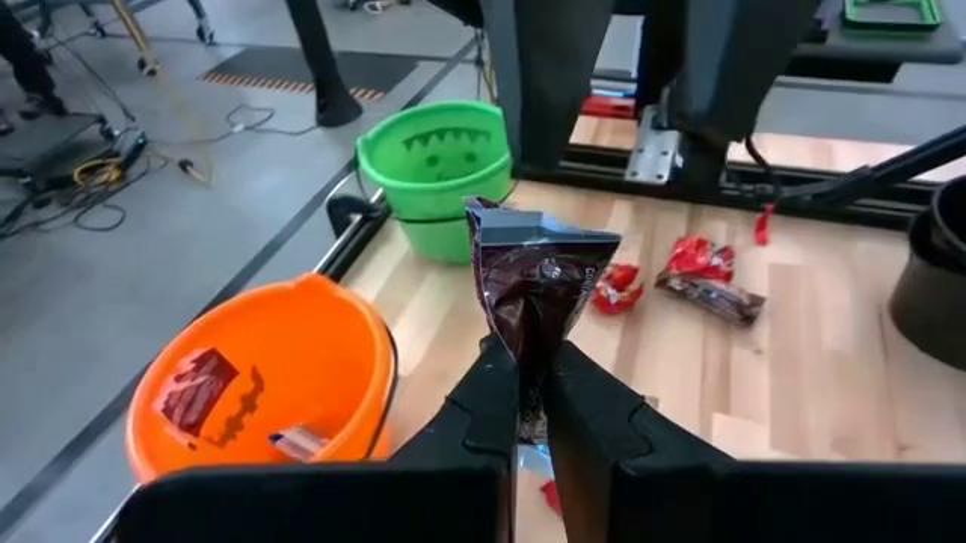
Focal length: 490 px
1. Which way, left or right, is the wrong direction to pan the camera to centre the orange pail?
[a] left [b] right
b
2. Shove the red candy near column 192, row 383 toward the dark brown candy near column 532, row 279: does it go left or right in this picture?
[a] right [b] left
a
3. Which way should the wrist shift in the image, right or left, to go from hovering above the orange pail to hovering above the dark brown candy near column 532, row 279?
[a] right [b] left
a
4. If you set aside whichever of the dark brown candy near column 532, row 279 and the orange pail is farther from the camera, is the dark brown candy near column 532, row 279 what remains?
[a] yes [b] no
a
5. If a depth cutoff kept only the closer of the red candy near column 192, row 383 and the dark brown candy near column 532, row 279, would the red candy near column 192, row 383 be kept?
[a] yes [b] no
b
